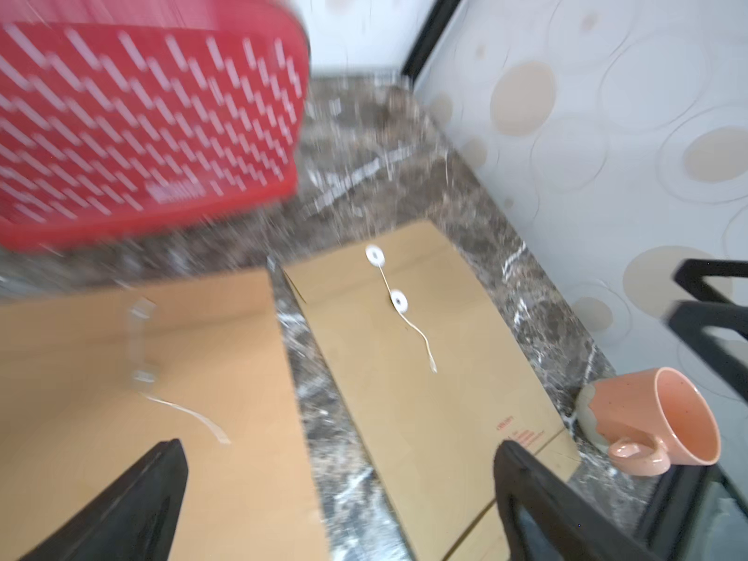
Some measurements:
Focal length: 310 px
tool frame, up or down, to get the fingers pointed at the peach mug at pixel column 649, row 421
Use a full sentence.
To aim directly at the peach mug at pixel column 649, row 421, the end effector must shift, in its own frame, down.
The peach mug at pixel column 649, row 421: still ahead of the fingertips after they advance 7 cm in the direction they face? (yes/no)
Yes
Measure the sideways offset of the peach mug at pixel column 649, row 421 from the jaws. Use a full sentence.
Taken left-right from the claw, the peach mug at pixel column 649, row 421 is located 32.4 cm to the right.
